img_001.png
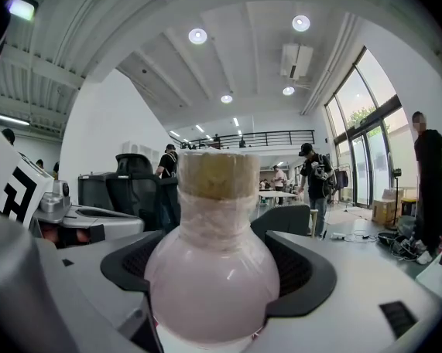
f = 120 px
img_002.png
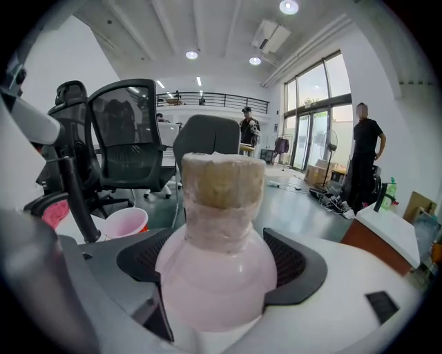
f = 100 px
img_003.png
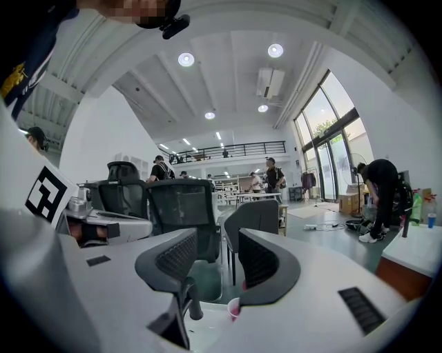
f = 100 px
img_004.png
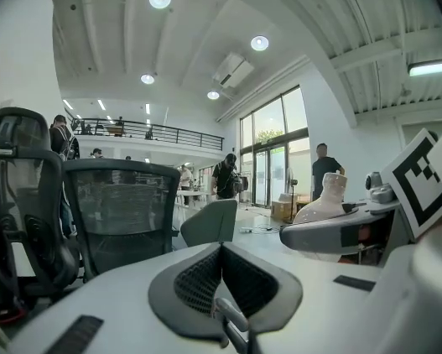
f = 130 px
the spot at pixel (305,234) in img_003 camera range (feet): 4.3
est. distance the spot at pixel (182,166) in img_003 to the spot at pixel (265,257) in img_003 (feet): 19.2
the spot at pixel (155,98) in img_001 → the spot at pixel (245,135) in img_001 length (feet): 14.4
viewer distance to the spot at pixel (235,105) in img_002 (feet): 14.2
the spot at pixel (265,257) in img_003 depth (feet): 0.2
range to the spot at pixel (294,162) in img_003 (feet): 14.1
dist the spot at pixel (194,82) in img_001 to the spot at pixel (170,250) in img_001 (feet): 18.0
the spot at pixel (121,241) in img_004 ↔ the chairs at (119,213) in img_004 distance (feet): 0.5
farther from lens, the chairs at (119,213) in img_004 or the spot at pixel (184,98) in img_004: spot at pixel (184,98) in img_004
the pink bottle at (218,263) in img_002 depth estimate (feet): 0.2
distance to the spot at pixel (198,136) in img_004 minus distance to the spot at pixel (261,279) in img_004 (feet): 17.6
